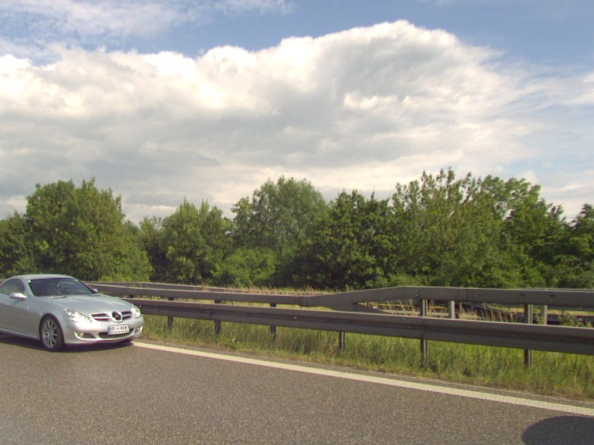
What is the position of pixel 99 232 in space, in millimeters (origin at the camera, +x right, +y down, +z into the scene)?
(-20205, 933, 57712)

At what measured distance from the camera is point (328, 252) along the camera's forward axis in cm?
3760

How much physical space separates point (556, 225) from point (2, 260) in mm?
54591

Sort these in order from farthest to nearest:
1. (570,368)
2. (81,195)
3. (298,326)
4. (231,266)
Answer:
1. (81,195)
2. (231,266)
3. (298,326)
4. (570,368)

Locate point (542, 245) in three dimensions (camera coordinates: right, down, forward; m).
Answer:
(13.36, 1.32, 35.77)

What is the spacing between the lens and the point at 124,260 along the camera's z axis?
6138 cm

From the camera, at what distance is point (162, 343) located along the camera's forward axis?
10.7 m

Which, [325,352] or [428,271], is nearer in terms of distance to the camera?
[325,352]

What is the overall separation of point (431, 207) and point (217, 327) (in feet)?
116

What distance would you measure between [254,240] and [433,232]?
15221mm

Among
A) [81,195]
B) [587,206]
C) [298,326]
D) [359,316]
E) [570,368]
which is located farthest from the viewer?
[81,195]

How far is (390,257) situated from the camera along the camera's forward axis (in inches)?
1459

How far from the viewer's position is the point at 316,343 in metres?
9.83

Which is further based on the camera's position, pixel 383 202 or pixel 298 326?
pixel 383 202

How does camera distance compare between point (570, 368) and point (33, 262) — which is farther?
point (33, 262)

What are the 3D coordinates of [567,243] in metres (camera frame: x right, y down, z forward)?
(14.63, 1.18, 35.79)

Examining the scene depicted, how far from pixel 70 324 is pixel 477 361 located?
6.31 m

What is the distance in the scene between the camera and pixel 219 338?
34.8 feet

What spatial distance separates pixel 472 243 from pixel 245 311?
98.8 feet

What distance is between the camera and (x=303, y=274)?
131ft

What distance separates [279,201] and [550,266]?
19.7 meters

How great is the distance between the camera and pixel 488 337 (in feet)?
26.1

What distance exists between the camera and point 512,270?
113ft
